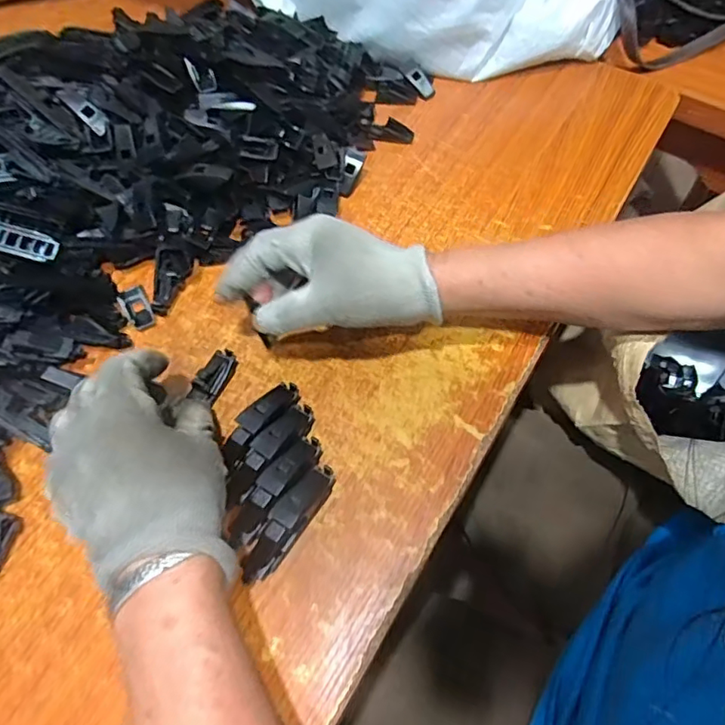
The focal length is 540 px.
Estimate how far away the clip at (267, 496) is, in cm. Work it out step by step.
Opposite edges: (317, 439), (229, 535)
Real size ≈ 8.4 cm
Size in the image = √((317 − 229)² + (535 − 439)²) = 130 px
Depth = focal length × real size ÷ size in the image = 540 × 8.4 ÷ 130 = 34.9 cm
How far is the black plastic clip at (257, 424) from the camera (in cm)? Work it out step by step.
Opposite edges: (294, 385), (224, 459)
Real size ≈ 7.0 cm
Size in the image = √((294 − 224)² + (459 − 385)²) = 102 px
Depth = focal length × real size ÷ size in the image = 540 × 7.0 ÷ 102 = 37.1 cm
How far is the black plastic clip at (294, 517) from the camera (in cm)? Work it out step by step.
Opposite edges: (327, 465), (244, 581)
Real size ≈ 9.1 cm
Size in the image = √((327 − 244)² + (581 − 465)²) = 143 px
Depth = focal length × real size ÷ size in the image = 540 × 9.1 ÷ 143 = 34.4 cm
